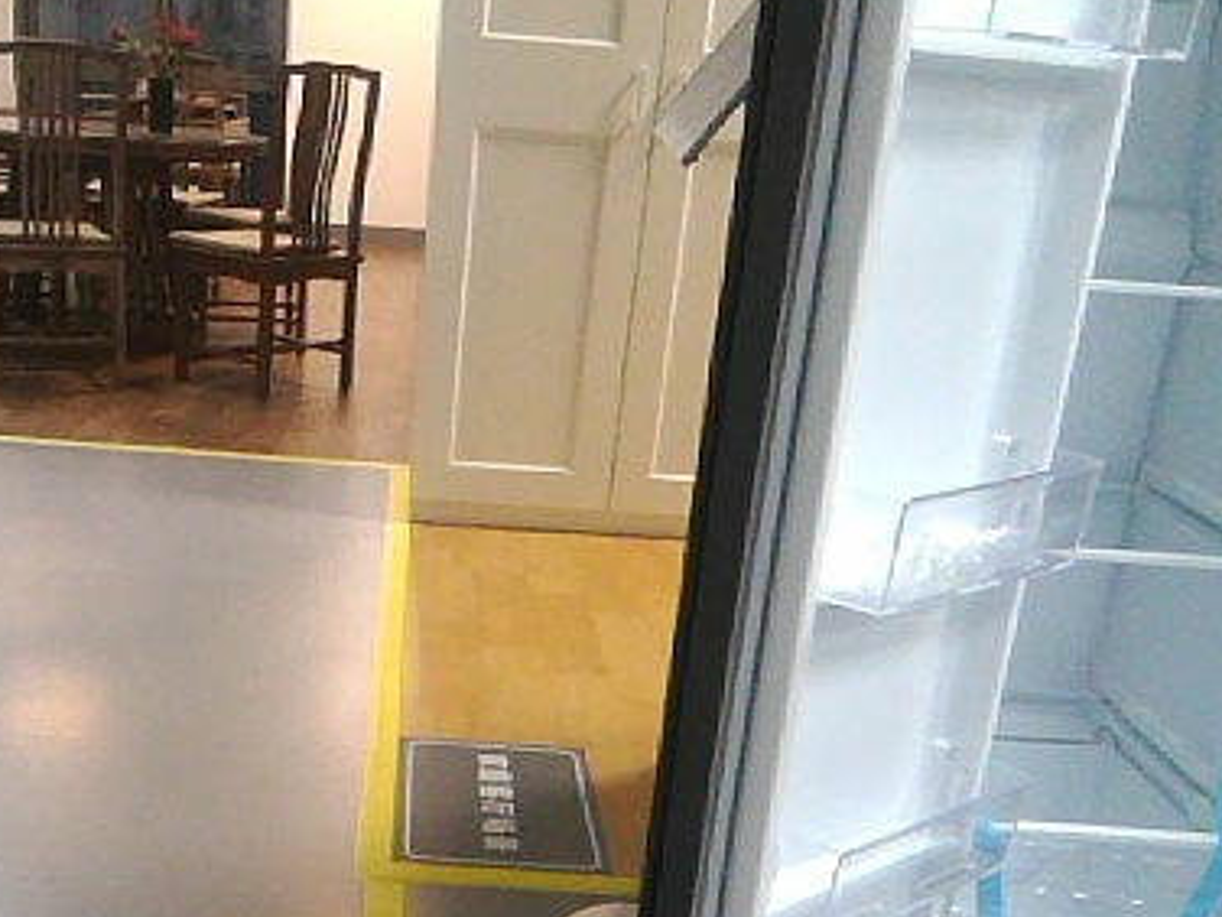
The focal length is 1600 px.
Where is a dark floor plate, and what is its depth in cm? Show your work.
Location: (505, 804)
Edges: (398, 800), (596, 811)
Apparent span = sqrt((596 - 398)^2 + (811 - 800)^2) = 198 px
Actual span ≈ 29.1 cm
Depth = focal length * actual span / apparent span = 1600 * 29.1 / 198 = 235.2 cm
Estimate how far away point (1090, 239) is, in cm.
120.3
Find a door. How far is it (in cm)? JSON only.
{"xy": [836, 801], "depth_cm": 128.0}
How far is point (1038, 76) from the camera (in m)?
1.126
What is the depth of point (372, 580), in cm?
335.7
